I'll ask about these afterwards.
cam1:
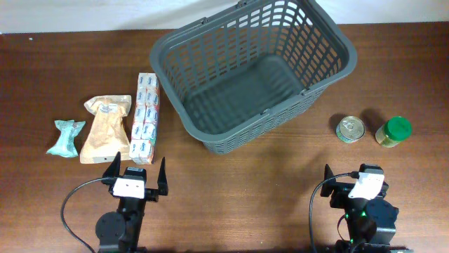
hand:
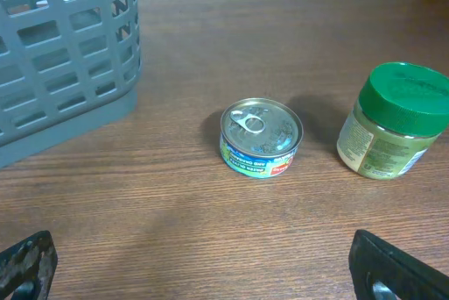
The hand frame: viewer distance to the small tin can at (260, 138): 25.8 centimetres
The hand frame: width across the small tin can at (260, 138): 7.4 centimetres
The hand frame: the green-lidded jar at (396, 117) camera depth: 21.2 centimetres
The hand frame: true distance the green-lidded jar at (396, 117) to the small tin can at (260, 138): 10.6 centimetres
